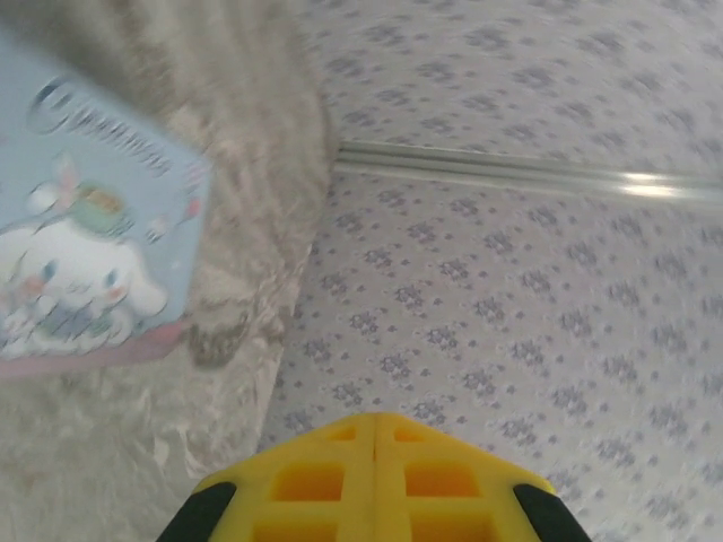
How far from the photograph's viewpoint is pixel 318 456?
0.07 m

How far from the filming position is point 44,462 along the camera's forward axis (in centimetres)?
29.3

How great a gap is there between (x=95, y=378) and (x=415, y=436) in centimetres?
32.5

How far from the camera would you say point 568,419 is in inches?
23.90

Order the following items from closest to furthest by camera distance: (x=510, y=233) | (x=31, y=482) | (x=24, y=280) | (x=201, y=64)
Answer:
(x=24, y=280) < (x=31, y=482) < (x=201, y=64) < (x=510, y=233)

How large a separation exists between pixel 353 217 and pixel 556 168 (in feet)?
1.12

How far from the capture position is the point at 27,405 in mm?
276

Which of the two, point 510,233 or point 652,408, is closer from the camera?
point 652,408

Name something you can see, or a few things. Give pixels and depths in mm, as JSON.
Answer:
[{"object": "tin", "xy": [79, 247], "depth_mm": 201}]

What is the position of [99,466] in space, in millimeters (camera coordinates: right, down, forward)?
(-200, 151, 339)

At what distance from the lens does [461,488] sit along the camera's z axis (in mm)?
70

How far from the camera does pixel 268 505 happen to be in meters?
0.06

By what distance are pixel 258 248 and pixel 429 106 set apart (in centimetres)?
33.3

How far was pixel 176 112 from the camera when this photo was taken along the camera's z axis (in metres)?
0.36

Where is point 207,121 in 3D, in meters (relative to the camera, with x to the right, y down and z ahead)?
(-0.137, -0.135, 0.398)

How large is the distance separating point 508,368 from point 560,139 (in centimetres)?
34.6

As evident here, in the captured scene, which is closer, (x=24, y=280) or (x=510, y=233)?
(x=24, y=280)

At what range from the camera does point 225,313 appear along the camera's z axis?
483 mm
